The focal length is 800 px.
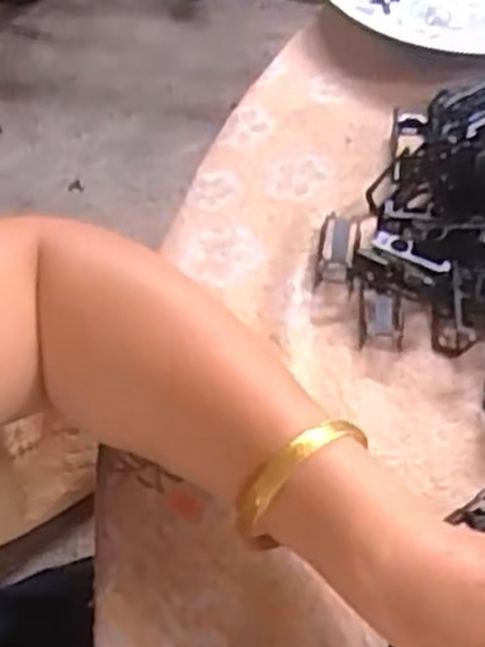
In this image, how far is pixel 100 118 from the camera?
1.64m

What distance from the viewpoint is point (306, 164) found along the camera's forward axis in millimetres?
449

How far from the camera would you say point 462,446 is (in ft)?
1.13

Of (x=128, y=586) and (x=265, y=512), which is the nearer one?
(x=265, y=512)

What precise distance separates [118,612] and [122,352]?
10.2 cm

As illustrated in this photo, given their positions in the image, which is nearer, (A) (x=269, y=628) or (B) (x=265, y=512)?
(B) (x=265, y=512)

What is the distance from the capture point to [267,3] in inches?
70.33

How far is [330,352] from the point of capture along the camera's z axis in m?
0.38

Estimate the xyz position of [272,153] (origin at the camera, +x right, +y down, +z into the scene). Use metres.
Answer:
(0.015, -0.090, 0.457)

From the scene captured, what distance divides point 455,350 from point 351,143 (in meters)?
0.14

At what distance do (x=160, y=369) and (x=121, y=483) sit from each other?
0.220 ft

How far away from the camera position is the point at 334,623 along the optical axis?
29.7 cm

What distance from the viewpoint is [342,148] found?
0.46 metres

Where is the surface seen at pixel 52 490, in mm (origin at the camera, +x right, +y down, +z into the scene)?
(-260, 228, 1060)

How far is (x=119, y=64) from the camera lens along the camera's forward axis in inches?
68.86

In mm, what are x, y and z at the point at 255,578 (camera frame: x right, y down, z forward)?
(5, 101, 307)

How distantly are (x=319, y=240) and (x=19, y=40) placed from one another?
4.870ft

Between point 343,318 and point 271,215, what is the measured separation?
0.243 ft

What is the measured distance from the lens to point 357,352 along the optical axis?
37.3 cm

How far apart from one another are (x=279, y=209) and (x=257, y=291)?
0.186ft
